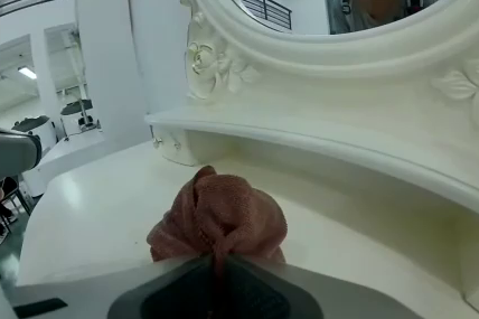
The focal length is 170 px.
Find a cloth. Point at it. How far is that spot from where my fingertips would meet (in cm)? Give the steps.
Where the fingertips would meet: pixel (206, 244), depth ≈ 10.7 cm
Cloth: pixel (219, 216), depth ≈ 10.7 cm
Forward = object depth - fingertip depth = 10.7 - 10.7 = 0.0 cm
Right of the fingertips ≈ 0.9 cm
Down from the fingertips ≈ -2.0 cm
Straight-line distance = sqrt(forward^2 + right^2 + down^2) = sqrt(0.0^2 + 0.9^2 + (-2.0)^2) = 2.2 cm
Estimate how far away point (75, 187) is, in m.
0.289
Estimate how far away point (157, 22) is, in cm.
43.9
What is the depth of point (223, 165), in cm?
28.6
